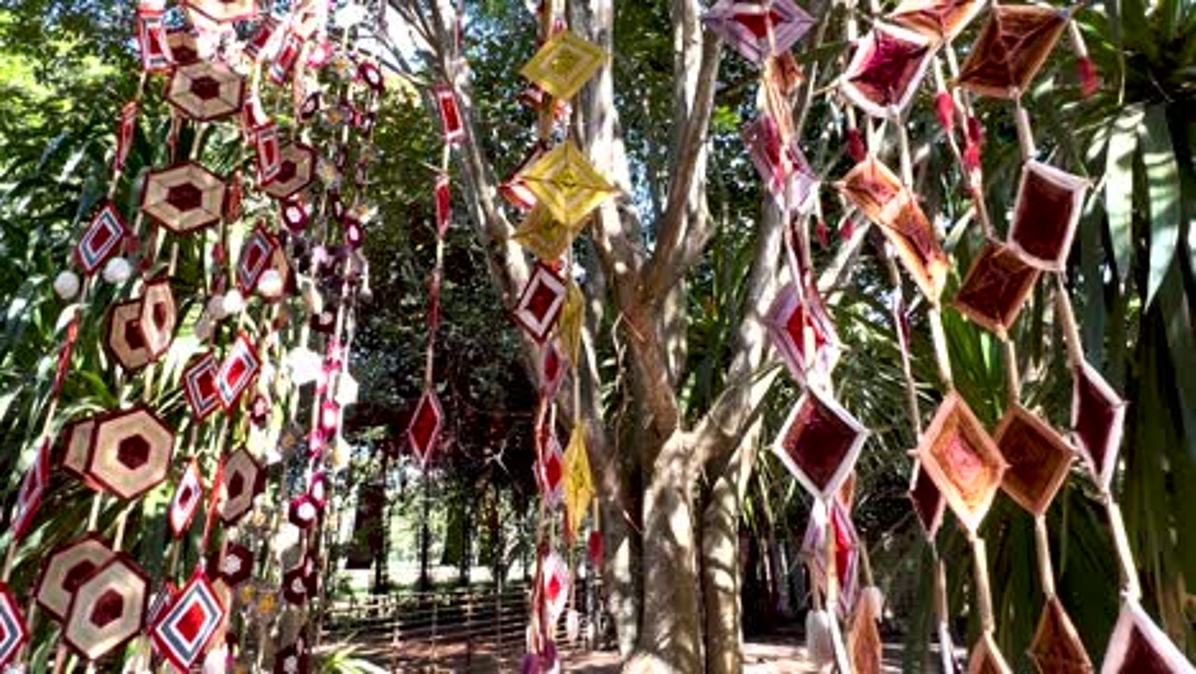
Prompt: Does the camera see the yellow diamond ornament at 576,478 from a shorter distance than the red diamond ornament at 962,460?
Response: No

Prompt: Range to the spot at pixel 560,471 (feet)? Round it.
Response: I'd estimate 8 ft.

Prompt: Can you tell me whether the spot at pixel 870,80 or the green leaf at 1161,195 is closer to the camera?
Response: The spot at pixel 870,80, I think.

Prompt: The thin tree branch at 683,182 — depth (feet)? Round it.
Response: It's about 14 ft away.

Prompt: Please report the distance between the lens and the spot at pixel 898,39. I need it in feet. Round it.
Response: It's roughly 7 ft from the lens.

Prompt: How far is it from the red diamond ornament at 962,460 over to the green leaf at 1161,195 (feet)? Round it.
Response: approx 7 ft

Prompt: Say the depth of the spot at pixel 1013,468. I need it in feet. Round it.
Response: About 6 ft.

